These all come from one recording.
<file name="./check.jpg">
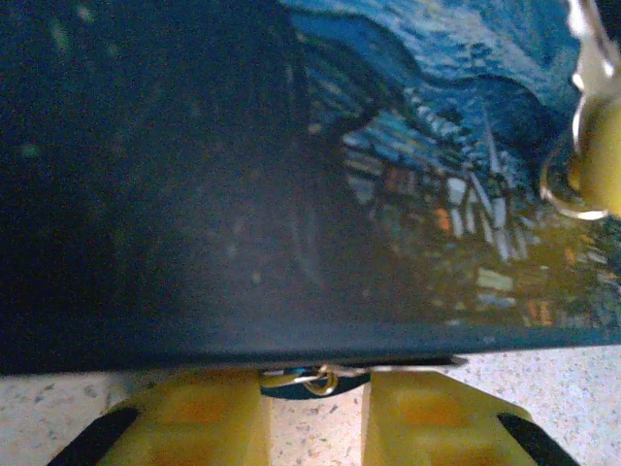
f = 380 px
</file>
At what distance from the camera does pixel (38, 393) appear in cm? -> The z-distance from the camera to pixel (38, 393) is 7.6 centimetres.
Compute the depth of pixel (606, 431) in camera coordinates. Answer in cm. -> In camera coordinates, pixel (606, 431) has a depth of 21.6 centimetres.
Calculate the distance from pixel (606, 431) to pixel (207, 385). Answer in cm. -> In the real scene, pixel (606, 431) and pixel (207, 385) are separated by 25.3 centimetres, point to point.
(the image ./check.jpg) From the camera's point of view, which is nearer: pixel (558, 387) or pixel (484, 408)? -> Between pixel (558, 387) and pixel (484, 408), the one more in the foreground is pixel (484, 408).
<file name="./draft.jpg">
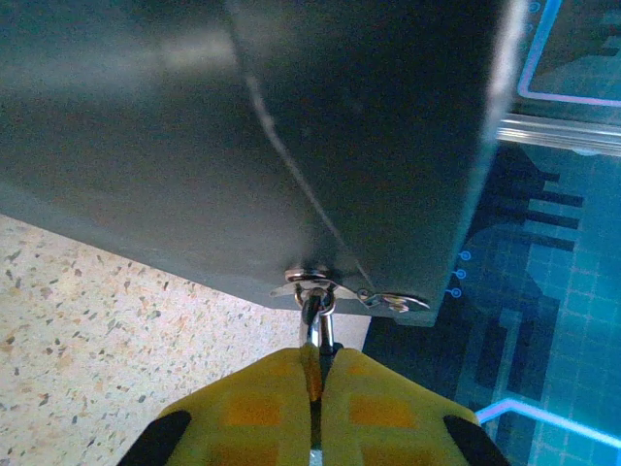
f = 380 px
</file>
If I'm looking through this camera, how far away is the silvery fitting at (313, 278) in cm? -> The range from the camera to the silvery fitting at (313, 278) is 9.5 centimetres.
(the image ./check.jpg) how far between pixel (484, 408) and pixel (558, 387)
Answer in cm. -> The segment joining pixel (484, 408) and pixel (558, 387) has a length of 17.7 centimetres.
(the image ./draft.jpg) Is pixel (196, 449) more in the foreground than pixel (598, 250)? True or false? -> True.
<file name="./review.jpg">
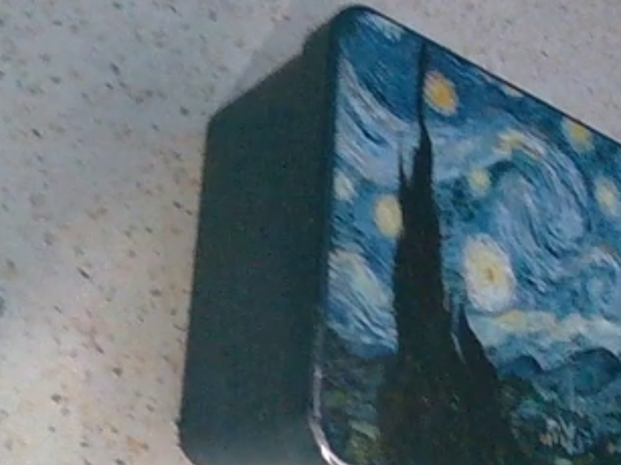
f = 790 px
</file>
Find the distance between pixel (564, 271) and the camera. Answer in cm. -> The camera is separated from pixel (564, 271) by 25.3 centimetres.
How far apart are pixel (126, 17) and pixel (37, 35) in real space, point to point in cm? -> The vector from pixel (126, 17) to pixel (37, 35) has a length of 3.2 centimetres.
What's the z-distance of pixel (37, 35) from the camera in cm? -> From the viewpoint of this photo, pixel (37, 35) is 24.8 centimetres away.
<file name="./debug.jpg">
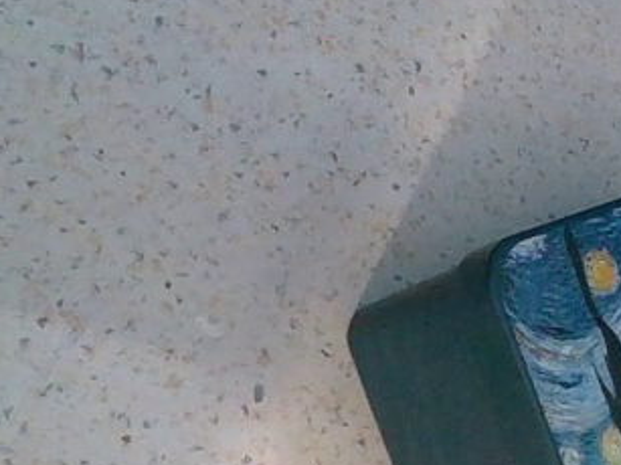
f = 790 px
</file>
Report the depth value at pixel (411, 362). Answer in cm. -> The camera depth at pixel (411, 362) is 22.3 centimetres.
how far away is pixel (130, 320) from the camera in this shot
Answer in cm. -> The distance between the lens and pixel (130, 320) is 22.3 centimetres.
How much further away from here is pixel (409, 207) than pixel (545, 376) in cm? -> The range offset of pixel (409, 207) beyond pixel (545, 376) is 9.3 centimetres.
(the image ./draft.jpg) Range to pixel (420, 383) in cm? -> The range from the camera to pixel (420, 383) is 67.8 centimetres.
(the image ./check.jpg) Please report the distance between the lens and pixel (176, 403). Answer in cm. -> The distance from the camera to pixel (176, 403) is 7.0 centimetres.
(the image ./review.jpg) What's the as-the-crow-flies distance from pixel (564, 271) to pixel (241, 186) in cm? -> From pixel (564, 271) to pixel (241, 186) it is 10.8 centimetres.
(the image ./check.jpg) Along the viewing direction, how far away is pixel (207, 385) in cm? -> From where the picture was taken, pixel (207, 385) is about 7.2 centimetres away.
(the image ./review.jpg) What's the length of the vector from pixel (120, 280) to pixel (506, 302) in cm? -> The straight-line distance between pixel (120, 280) and pixel (506, 302) is 11.7 centimetres.
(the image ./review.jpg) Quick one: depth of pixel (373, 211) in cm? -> The distance from the camera to pixel (373, 211) is 20.9 centimetres.
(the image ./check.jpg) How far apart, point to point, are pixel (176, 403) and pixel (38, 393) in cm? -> The vector from pixel (176, 403) to pixel (38, 393) has a length of 3.1 centimetres.
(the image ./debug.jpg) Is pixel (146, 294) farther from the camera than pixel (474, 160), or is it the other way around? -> Between pixel (146, 294) and pixel (474, 160), the greater distance from the camera belongs to pixel (474, 160).
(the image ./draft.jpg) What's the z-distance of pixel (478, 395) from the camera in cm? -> From the lens, pixel (478, 395) is about 64.9 centimetres away.
